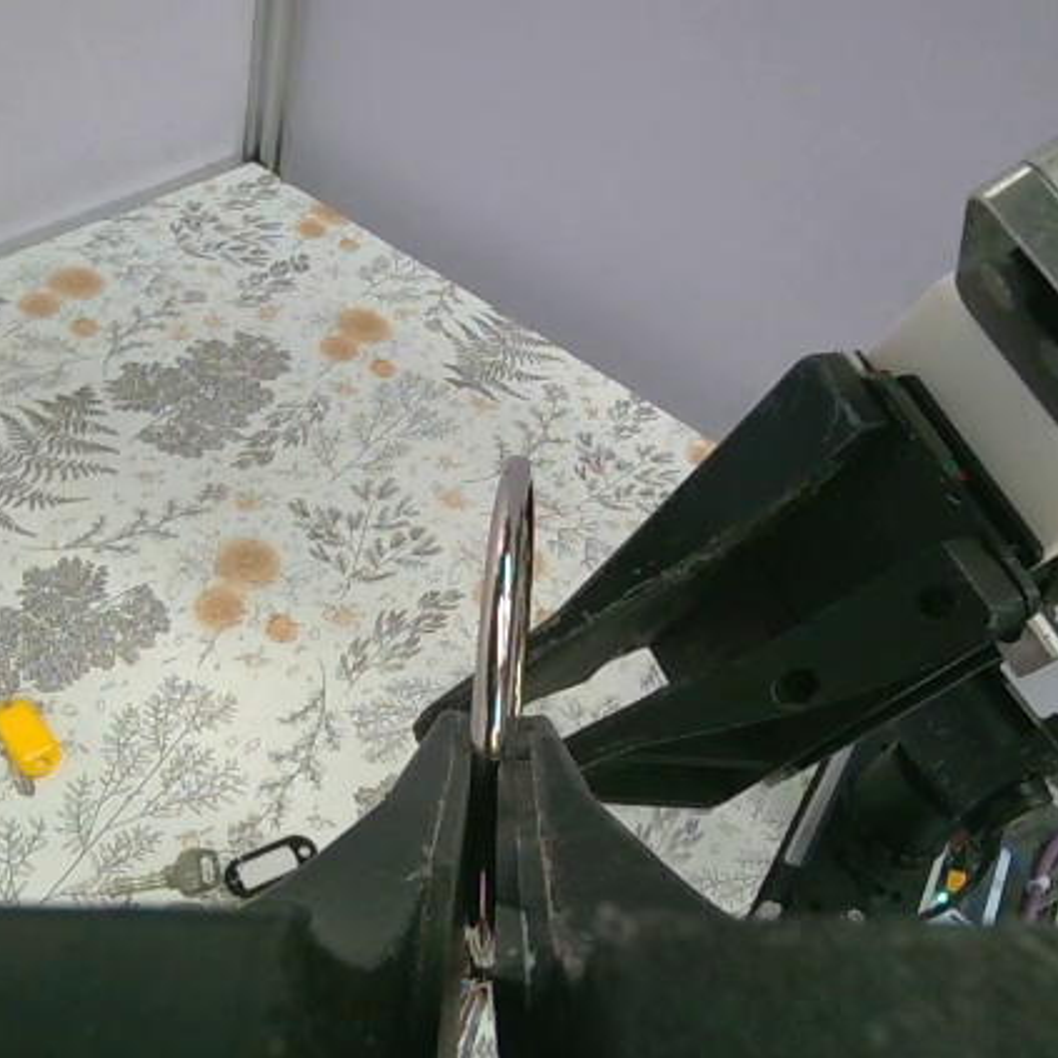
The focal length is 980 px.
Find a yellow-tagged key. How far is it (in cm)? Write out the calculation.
Location: (31, 744)
Opposite edges: (9, 704), (46, 773)
Size in the image = √((46 - 9)² + (773 - 704)²) = 78 px
Actual size ≈ 4.2 cm
Distance = focal length × actual size / size in the image = 980 × 4.2 / 78 = 52.8 cm
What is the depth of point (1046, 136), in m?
0.634
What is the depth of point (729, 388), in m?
0.850
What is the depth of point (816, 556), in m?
0.209
